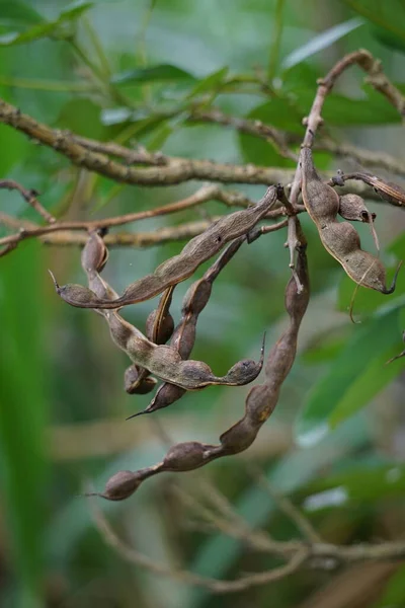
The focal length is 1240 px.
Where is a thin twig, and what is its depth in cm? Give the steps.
Position in the image: (188, 575)
Opposite edges: (103, 538), (292, 573)
Apparent size = √((292 - 103)² + (573 - 538)²) = 192 px
Real size ≈ 10.2 cm
Distance from the camera = focal length × real size / apparent size = 1240 × 10.2 / 192 = 65.9 cm
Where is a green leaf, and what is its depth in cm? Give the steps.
Position in the image: (152, 75)
Opposite edges: (111, 78), (191, 74)
Apparent size = √((191 - 111)² + (78 - 74)²) = 80 px
Real size ≈ 3.8 cm
Distance from the camera = focal length × real size / apparent size = 1240 × 3.8 / 80 = 58.9 cm
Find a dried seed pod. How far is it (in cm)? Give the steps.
Position in the image: (255, 396)
Opposite edges: (190, 469), (304, 240)
Apparent size = √((304 - 190)² + (469 - 240)²) = 256 px
Real size ≈ 9.3 cm
Distance from the camera = focal length × real size / apparent size = 1240 × 9.3 / 256 = 45.0 cm
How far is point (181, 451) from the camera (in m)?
0.447
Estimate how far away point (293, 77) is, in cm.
58.3
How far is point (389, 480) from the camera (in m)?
0.657
